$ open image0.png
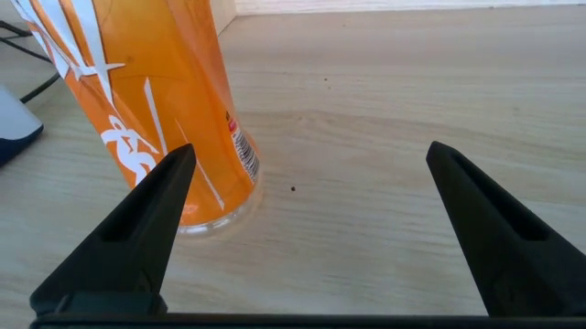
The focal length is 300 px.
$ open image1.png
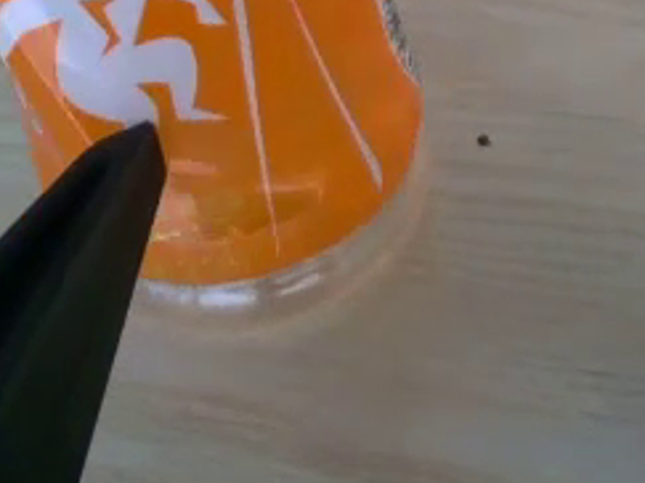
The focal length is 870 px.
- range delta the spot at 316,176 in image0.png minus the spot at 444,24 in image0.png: -132 mm
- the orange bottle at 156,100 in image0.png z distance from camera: 106 mm
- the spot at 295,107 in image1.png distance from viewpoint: 133 mm
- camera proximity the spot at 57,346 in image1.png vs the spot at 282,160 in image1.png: the spot at 57,346 in image1.png
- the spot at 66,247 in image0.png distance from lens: 178 mm
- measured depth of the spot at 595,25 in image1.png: 202 mm
